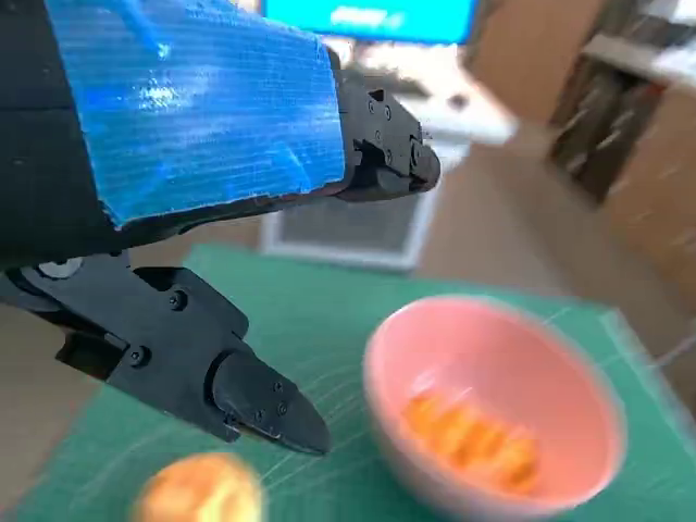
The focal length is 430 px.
* **the spot at (442,144) depth value:** 112 centimeters
* **the spot at (525,420) z distance from camera:** 38 centimeters
* **the spot at (538,163) vs the spot at (448,86) nearer:** the spot at (448,86)
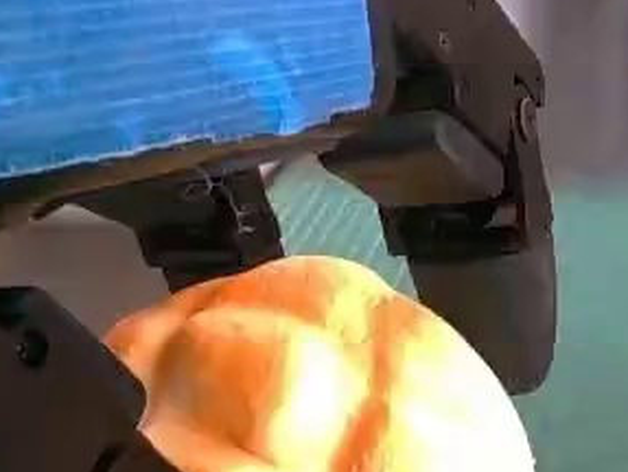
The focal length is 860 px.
* **the spot at (596,470) depth value:** 30 centimeters
* **the spot at (143,138) z distance from camera:** 7 centimeters
* **the spot at (71,164) vs the spot at (626,14) nearer:** the spot at (71,164)
